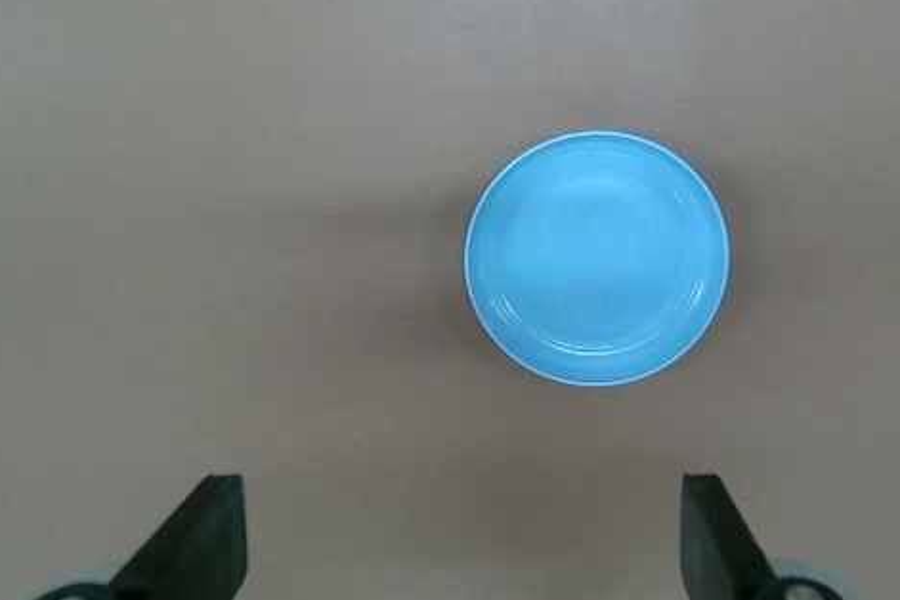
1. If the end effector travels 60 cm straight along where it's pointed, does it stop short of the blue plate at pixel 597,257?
No.
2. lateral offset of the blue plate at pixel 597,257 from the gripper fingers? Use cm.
Right 7.5 cm.
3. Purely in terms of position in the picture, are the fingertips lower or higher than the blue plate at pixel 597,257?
Lower.
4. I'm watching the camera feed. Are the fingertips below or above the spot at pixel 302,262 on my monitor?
Below.
